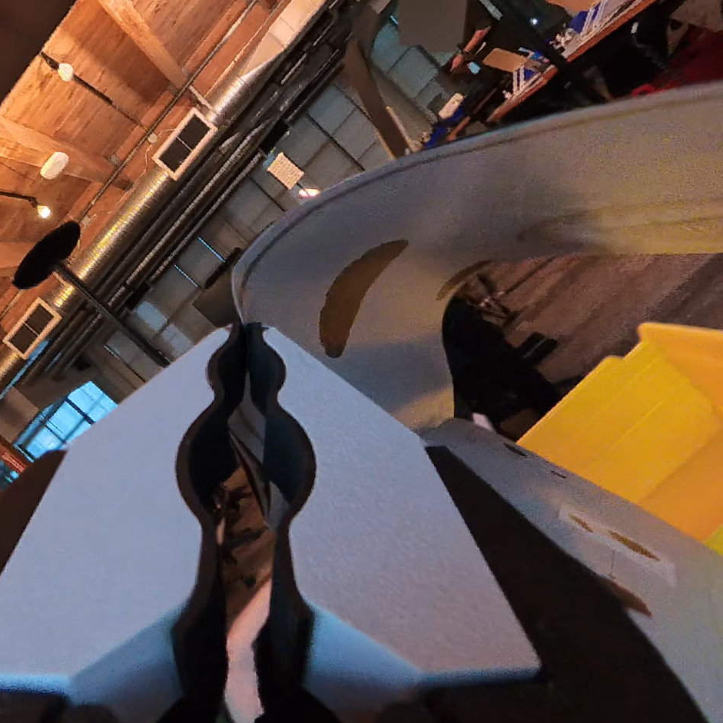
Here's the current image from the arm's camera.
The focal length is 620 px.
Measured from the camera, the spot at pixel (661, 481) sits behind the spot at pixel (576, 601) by 463 millimetres.
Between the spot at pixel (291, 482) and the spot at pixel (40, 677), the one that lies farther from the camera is the spot at pixel (291, 482).
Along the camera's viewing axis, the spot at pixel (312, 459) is 93 millimetres out.
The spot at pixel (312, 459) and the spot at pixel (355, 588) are 24 millimetres apart.
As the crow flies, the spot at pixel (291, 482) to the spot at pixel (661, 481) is 504 millimetres.
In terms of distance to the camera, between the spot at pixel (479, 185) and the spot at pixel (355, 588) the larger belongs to the spot at pixel (479, 185).
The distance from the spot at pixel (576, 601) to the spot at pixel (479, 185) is 93 millimetres.
